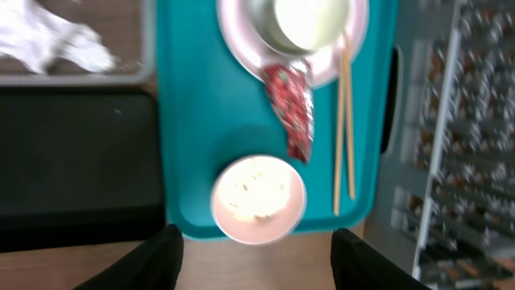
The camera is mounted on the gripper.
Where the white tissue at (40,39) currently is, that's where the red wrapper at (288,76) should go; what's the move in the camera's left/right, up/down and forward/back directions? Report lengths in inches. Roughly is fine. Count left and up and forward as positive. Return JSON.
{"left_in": 10, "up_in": 1, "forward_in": -2}
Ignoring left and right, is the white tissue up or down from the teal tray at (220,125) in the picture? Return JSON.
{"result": "up"}
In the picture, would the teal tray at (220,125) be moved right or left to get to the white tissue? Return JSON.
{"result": "left"}
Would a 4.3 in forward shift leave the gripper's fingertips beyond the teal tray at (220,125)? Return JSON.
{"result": false}
